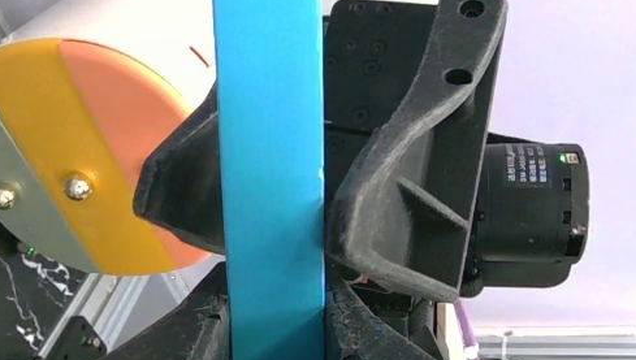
When the spot at (533, 217) and the spot at (124, 100) are compared by camera distance, the farther is the spot at (124, 100).
Seen from the camera, the spot at (622, 358) lies at a depth of 0.766m.
The straight-line distance between the spot at (416, 174) and the spot at (124, 100) is 0.287m.
Relative to the camera, the spot at (349, 161) sits at a depth of 0.192m.
The additional distance from the camera to the spot at (416, 174), beyond the spot at (318, 190), is 0.058m.
Relative to the camera, the spot at (121, 47) sits at a depth of 0.388m.
